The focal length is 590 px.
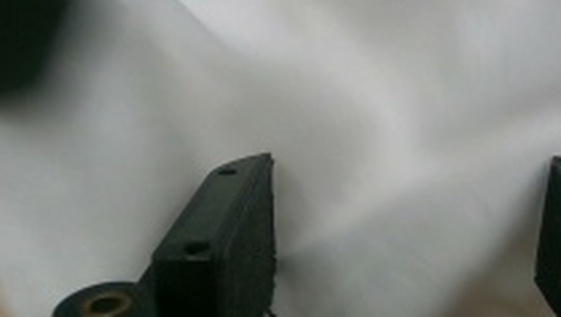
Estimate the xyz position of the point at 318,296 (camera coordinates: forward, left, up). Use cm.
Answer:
(10.9, -0.7, -2.6)

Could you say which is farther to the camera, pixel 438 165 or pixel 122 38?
pixel 122 38

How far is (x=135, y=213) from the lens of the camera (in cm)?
12.9

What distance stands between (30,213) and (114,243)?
1.8cm

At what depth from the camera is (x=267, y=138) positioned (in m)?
0.131

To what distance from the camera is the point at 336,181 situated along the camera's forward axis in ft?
0.395

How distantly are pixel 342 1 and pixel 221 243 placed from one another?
82 millimetres

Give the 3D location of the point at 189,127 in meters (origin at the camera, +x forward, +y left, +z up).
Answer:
(0.136, 0.020, 0.007)

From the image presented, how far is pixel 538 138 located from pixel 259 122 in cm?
6.0

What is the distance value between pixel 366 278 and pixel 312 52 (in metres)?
0.054

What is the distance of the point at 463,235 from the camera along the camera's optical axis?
106mm

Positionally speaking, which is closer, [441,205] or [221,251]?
[221,251]

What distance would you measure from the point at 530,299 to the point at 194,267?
0.074m

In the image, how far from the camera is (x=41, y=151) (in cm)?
13.5

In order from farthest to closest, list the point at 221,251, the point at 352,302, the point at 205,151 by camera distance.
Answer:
the point at 205,151, the point at 352,302, the point at 221,251

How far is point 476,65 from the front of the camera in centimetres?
12.2

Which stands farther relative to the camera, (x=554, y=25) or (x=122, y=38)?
(x=122, y=38)

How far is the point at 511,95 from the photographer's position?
0.387 feet

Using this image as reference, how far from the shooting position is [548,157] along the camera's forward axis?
110 mm

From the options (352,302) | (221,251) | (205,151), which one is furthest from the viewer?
(205,151)

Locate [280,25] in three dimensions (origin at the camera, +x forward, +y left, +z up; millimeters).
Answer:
(138, 0, 31)

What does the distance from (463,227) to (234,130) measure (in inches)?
2.19

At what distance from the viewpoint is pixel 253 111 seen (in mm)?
134
